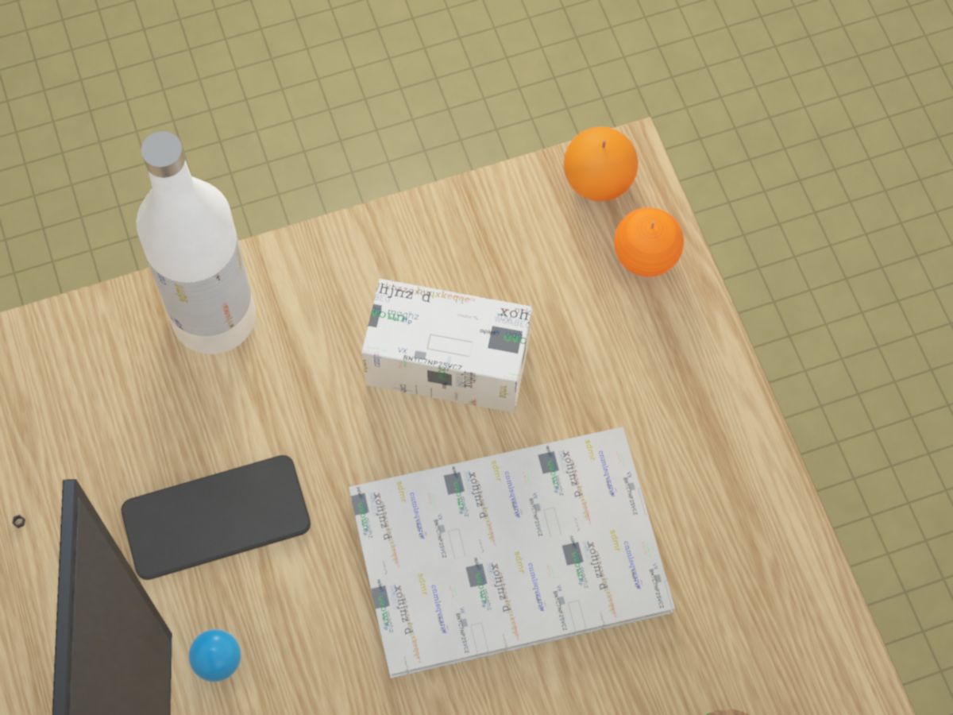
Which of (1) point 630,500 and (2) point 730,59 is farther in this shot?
(2) point 730,59

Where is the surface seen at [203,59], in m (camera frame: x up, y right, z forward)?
(0.432, -0.395, 2.537)

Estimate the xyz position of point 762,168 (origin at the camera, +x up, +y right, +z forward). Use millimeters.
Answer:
(267, 404, 2476)

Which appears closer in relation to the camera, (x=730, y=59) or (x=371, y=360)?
(x=371, y=360)

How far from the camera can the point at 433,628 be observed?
1451 millimetres

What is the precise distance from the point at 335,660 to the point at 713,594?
0.323 meters

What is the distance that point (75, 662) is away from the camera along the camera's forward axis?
0.996 meters

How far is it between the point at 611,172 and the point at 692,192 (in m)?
0.908

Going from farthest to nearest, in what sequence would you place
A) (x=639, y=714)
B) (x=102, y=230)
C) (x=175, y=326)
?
(x=102, y=230), (x=175, y=326), (x=639, y=714)

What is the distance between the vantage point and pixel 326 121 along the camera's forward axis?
249.8 centimetres

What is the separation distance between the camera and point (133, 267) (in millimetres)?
2406

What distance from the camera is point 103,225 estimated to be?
7.975 ft

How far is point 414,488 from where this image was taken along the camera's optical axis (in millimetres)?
1498

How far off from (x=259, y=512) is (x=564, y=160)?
424mm

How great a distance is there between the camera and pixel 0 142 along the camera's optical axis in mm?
2480

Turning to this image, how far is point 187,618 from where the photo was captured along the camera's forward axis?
1468 mm

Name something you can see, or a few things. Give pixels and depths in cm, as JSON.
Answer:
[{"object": "box", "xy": [446, 345], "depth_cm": 148.5}, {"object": "phone", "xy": [215, 517], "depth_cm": 149.3}]

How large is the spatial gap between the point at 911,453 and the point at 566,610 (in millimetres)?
994
